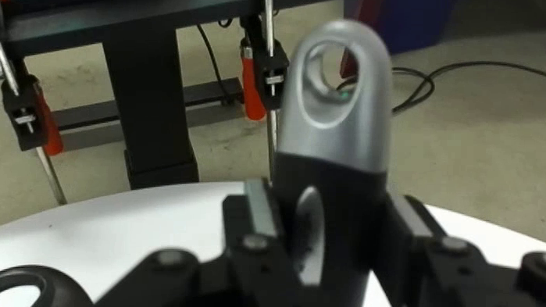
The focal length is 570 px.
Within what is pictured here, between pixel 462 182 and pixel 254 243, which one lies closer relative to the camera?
pixel 254 243

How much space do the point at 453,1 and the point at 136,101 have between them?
61.33 inches

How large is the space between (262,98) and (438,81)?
58.98 inches

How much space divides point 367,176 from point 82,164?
141.4cm

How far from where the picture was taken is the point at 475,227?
480mm

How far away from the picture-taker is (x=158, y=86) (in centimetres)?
56.5

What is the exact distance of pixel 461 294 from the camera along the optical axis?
0.108 m

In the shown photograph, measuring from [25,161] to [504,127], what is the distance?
4.387 ft

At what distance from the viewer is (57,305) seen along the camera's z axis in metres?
0.418

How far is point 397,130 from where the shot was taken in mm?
1692

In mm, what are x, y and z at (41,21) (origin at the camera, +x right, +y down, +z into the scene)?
(-170, -98, 406)

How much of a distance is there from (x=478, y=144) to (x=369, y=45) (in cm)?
160.5

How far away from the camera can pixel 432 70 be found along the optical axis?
1.897 m

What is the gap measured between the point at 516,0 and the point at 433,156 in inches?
35.19

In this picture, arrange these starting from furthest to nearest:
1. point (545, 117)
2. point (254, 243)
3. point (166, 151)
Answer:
1. point (545, 117)
2. point (166, 151)
3. point (254, 243)

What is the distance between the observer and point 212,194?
1.655 feet

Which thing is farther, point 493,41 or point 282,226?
point 493,41

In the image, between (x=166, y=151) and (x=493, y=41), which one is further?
(x=493, y=41)

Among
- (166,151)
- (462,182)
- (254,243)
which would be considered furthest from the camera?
(462,182)

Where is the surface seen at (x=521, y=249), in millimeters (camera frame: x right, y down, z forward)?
(189, 74, 465)

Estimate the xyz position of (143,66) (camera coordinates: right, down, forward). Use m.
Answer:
(-0.125, -0.085, 0.543)

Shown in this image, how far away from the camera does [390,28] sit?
1.905m

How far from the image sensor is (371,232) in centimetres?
15.8
